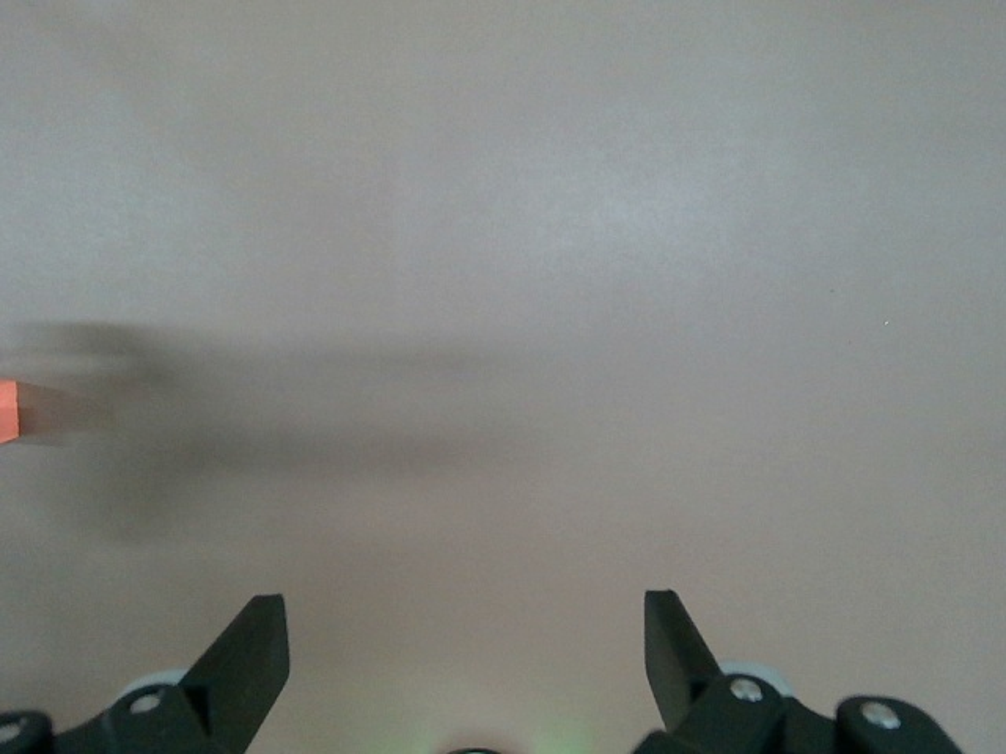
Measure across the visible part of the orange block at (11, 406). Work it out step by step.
Real size ≈ 6.4 cm
Endpoints: (11, 380), (11, 440)
Apparent size = 440 - 380 = 60 px
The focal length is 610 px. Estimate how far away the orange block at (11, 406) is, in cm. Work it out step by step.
Depth = focal length · real size / apparent size = 610 · 6.4 / 60 = 65.1 cm
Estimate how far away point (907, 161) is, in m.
0.587
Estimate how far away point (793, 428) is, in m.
0.639
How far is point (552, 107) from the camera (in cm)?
58.9
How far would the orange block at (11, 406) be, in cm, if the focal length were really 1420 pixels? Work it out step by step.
Depth = focal length · real size / apparent size = 1420 · 6.4 / 60 = 151.5 cm
